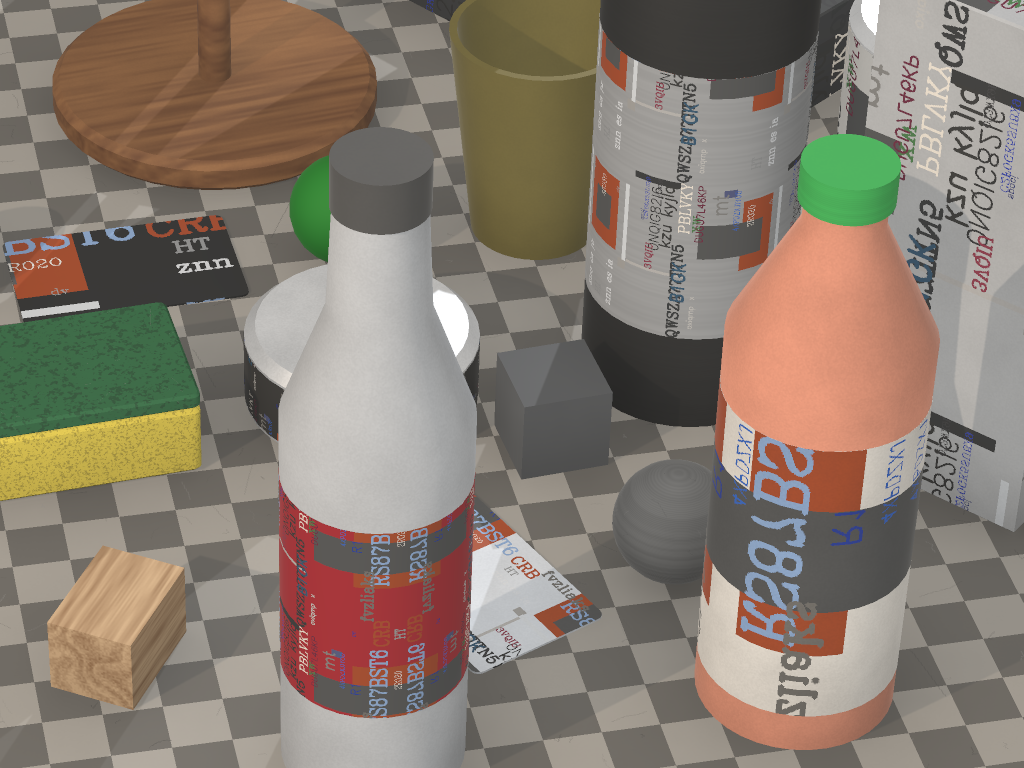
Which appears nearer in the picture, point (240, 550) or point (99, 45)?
point (240, 550)

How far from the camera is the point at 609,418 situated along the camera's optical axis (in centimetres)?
128.1

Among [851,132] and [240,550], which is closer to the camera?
[240,550]

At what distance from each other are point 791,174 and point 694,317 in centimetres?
6.2

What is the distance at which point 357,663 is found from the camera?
43.81 inches

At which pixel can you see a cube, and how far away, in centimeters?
(553, 408), 127.0 centimeters

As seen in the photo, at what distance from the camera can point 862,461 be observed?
1107 millimetres

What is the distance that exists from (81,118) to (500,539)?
0.953 feet

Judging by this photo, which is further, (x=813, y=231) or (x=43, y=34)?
(x=43, y=34)

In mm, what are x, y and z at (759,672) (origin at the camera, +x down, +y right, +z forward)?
(93, 80, 1164)

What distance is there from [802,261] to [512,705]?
0.648 feet

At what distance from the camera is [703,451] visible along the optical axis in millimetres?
1302

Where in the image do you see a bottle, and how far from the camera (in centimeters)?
(376, 486), 106.9 centimeters

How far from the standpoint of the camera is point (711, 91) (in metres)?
1.22

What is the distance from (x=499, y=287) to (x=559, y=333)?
0.119 feet

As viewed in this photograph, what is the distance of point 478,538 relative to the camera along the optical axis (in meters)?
1.26

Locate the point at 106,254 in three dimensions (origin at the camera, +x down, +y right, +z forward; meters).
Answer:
(-0.050, -0.155, 1.384)

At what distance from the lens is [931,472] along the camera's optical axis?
4.201ft

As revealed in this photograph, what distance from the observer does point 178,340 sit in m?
1.29
